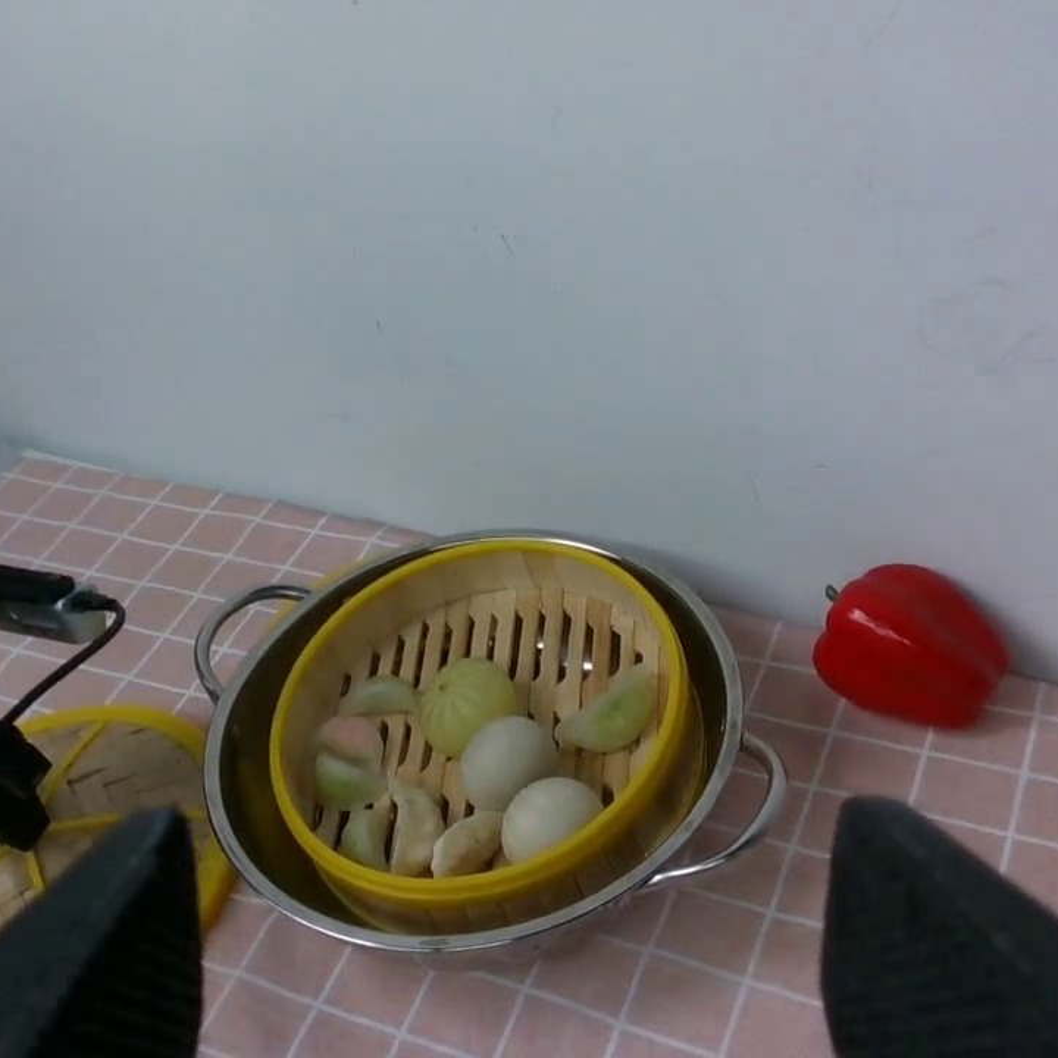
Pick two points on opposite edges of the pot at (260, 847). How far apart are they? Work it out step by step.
Actual size ≈ 27.5 cm
Edge pixels: (212, 824), (740, 680)
Apparent size = √((740 - 212)² + (824 - 680)²) = 547 px
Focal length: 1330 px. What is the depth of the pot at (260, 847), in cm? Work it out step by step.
Distance = focal length × actual size / apparent size = 1330 × 27.5 / 547 = 66.9 cm
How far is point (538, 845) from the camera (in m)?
0.60
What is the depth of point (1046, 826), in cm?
65.1
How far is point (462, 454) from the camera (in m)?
0.83
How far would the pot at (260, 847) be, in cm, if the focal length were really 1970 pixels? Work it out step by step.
Distance = focal length × actual size / apparent size = 1970 × 27.5 / 547 = 99.0 cm
